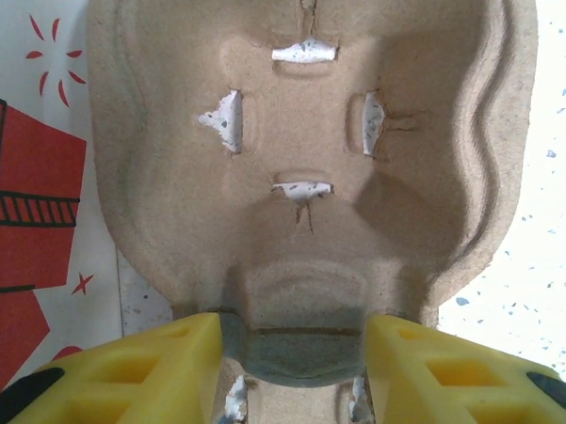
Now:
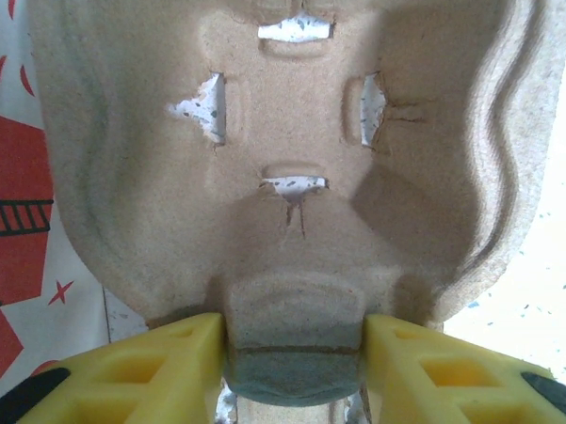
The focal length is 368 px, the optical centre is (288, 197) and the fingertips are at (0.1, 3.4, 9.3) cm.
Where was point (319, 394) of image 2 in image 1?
[326, 374]
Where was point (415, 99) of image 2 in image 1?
[410, 111]
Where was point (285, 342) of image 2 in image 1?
[296, 324]
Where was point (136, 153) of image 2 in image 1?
[167, 154]
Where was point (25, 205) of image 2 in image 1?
[57, 202]
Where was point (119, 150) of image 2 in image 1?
[154, 151]
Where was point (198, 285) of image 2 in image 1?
[216, 274]
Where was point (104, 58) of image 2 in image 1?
[145, 73]
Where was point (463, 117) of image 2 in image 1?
[450, 124]
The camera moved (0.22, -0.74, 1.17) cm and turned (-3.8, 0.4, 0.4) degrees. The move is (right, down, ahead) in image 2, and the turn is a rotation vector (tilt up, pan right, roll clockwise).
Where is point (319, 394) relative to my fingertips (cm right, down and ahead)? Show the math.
In image 1: (326, 374)
Lens distortion: small
With the camera's turn undone = (326, 374) rotated by (3.8, -0.4, -0.4) degrees = (323, 344)
Parallax in y = 344 - 394 = -50 px
Pixels from centre = 344 - 197 = 147 px
Depth = (focal length * move down - pixels from centre * move ahead) / parallax = (368 * (-0.74) - 147 * 1.17) / (-50) = (-272.32 - 171.99) / (-50) = -444.31 / (-50) = 8.9 cm
Right of the camera = (x - centre x) * depth / focal length = (319 - 288) * 8.9 / 368 = 0.7 cm
Down from the camera = (y - centre y) * depth / focal length = (394 - 197) * 8.9 / 368 = 4.8 cm
Offset = (right, down, depth) - fingertips = (0.7, 4.8, 8.9) - (0.1, 3.4, 9.3) = (0.6, 1.4, -0.4) cm
Would the fingertips close on that exact spot? maybe
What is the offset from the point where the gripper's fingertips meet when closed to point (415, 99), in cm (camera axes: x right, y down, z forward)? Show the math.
In image 1: (410, 111)
Lens distortion: small
With the camera's turn undone = (410, 111) rotated by (3.8, -0.4, -0.4) degrees = (409, 84)
Parallax in y = 84 - 99 = -15 px
Pixels from centre = 84 - 197 = -113 px
Depth = (focal length * move down - pixels from centre * move ahead) / parallax = (368 * (-0.74) - (-113) * 1.17) / (-15) = (-272.32 - (-132.21)) / (-15) = -140.11 / (-15) = 9.3 cm
Right of the camera = (x - centre x) * depth / focal length = (415 - 288) * 9.3 / 368 = 3.2 cm
Down from the camera = (y - centre y) * depth / focal length = (99 - 197) * 9.3 / 368 = -2.5 cm
Offset = (right, down, depth) - fingertips = (3.2, -2.5, 9.3) - (0.1, 3.4, 9.3) = (3.1, -5.9, 0.0) cm
Would the fingertips close on that exact spot? no
